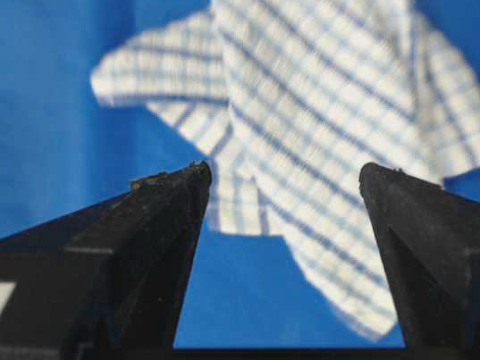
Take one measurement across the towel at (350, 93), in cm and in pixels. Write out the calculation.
Physical size ≈ 17.4 cm
Edges: (210, 227), (427, 21)
Size in the image = sqrt((427 - 210)^2 + (227 - 21)^2) = 299 px
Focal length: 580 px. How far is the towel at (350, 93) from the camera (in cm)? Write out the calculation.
Depth = focal length * physical size / size in the image = 580 * 17.4 / 299 = 33.8 cm
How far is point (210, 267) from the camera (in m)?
0.324
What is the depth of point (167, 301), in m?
0.126
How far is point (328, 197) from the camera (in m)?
0.327
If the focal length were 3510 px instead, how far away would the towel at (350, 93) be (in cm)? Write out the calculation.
Depth = focal length * physical size / size in the image = 3510 * 17.4 / 299 = 204.3 cm
